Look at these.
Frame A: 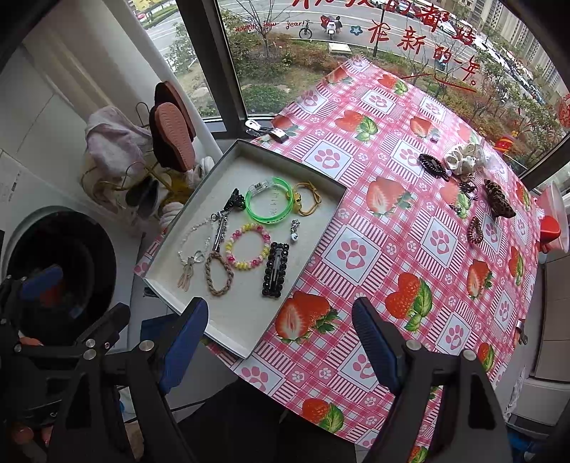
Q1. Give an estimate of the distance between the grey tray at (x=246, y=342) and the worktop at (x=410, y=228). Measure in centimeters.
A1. 32.4

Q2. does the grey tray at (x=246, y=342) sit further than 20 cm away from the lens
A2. Yes

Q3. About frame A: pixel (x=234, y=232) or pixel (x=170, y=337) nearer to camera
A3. pixel (x=170, y=337)

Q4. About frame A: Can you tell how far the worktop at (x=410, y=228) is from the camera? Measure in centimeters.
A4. 32.7

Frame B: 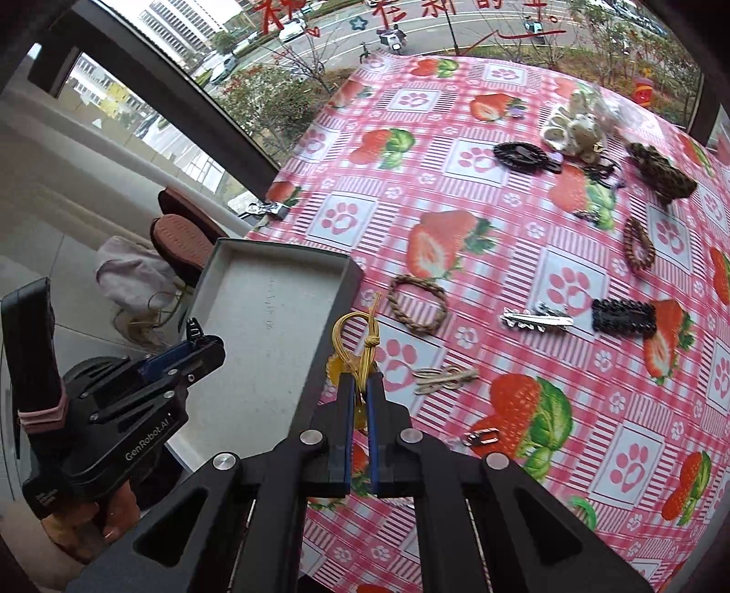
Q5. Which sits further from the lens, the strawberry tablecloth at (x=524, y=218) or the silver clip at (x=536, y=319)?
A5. strawberry tablecloth

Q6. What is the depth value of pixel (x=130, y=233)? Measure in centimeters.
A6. 58.7

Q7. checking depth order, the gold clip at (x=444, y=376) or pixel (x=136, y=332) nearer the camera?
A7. gold clip at (x=444, y=376)

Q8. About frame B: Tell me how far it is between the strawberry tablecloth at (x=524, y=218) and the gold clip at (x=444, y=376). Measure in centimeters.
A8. 17.1

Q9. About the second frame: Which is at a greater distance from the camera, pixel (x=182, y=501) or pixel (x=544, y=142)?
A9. pixel (x=544, y=142)

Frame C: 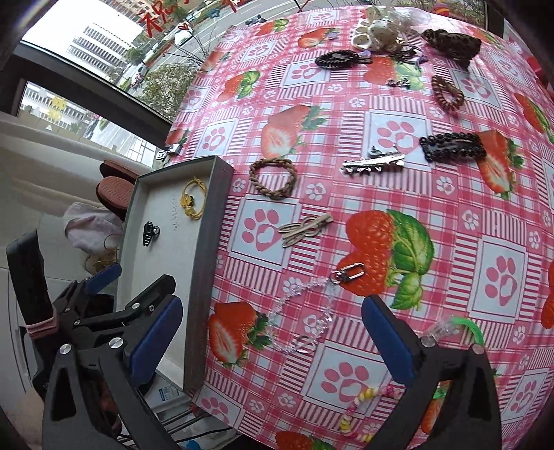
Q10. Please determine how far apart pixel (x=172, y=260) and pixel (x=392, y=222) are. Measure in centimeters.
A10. 27.3

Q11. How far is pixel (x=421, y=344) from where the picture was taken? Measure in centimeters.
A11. 6.0

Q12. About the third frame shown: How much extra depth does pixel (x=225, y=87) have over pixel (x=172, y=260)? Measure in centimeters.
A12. 4.8

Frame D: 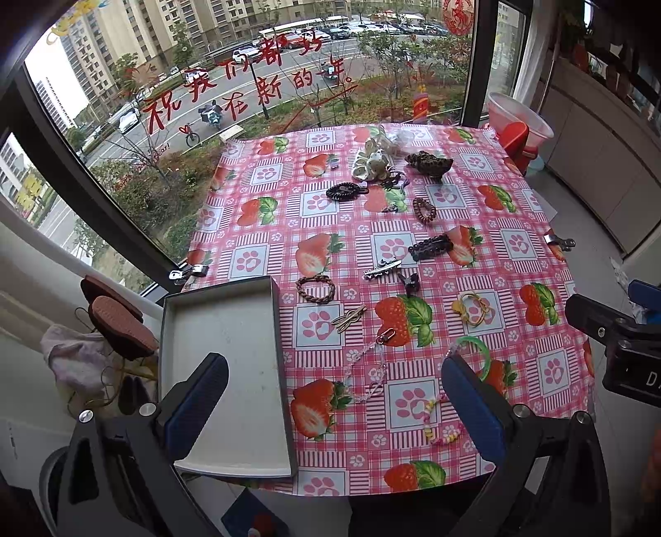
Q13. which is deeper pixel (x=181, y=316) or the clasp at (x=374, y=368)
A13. pixel (x=181, y=316)

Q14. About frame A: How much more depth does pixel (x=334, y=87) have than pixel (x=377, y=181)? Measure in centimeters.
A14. 7.0

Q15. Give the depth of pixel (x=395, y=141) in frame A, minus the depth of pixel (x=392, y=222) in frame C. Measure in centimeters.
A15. 20.8

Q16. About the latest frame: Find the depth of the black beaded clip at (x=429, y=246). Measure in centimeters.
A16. 40.5

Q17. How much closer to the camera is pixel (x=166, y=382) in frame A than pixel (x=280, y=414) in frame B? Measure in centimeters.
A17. 20.1

